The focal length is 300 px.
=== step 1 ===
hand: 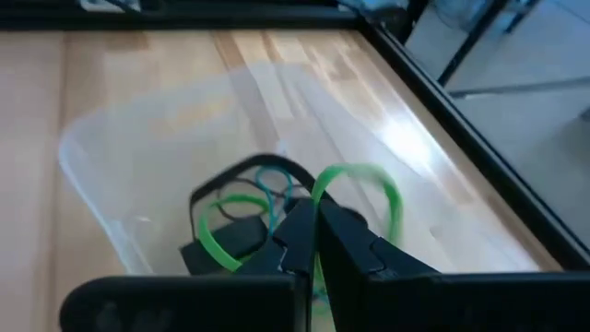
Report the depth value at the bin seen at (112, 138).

22.9 cm

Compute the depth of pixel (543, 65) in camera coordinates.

256.3 cm

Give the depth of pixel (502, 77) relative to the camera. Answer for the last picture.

229.4 cm

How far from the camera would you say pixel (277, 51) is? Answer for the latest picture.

35.0 cm

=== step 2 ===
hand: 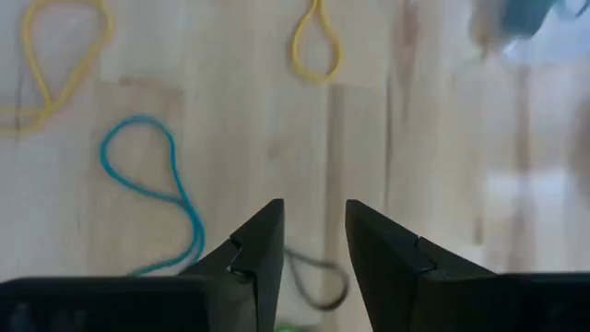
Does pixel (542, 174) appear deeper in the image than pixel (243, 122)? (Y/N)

Y

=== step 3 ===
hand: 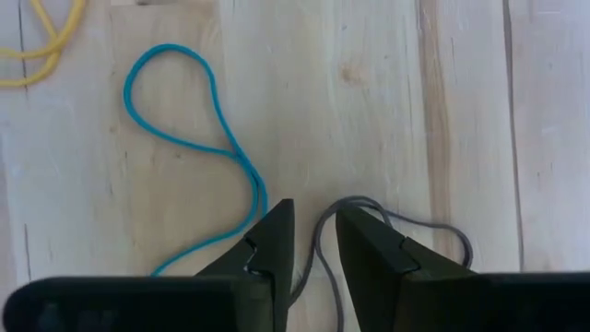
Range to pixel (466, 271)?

6.1 cm

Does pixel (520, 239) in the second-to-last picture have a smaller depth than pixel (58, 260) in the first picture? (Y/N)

N

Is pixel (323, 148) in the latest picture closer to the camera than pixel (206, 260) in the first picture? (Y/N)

Y

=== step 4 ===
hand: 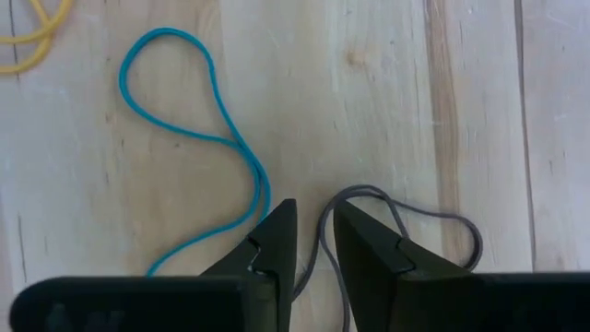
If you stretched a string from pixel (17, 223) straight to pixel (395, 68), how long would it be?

16.5 cm

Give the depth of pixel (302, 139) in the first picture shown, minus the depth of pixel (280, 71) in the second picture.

8.6 cm

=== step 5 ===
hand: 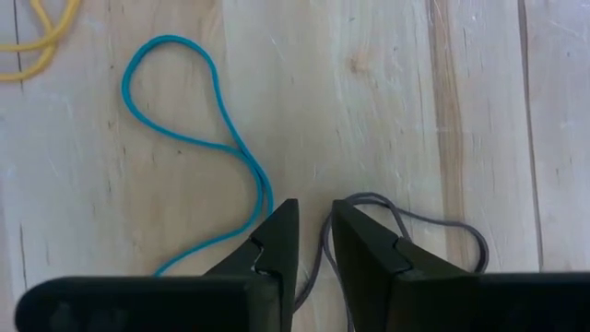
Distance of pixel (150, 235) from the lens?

11.9 cm

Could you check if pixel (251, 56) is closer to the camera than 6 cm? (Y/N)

N

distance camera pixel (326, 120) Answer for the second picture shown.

19.3 cm

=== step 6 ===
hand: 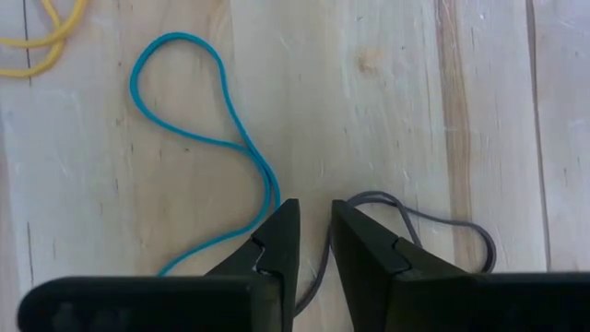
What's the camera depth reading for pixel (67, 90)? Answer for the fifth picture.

11.6 cm

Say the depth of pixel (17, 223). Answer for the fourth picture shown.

11.5 cm

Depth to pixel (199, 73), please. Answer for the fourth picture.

12.1 cm

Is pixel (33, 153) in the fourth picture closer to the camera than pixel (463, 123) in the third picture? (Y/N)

Y

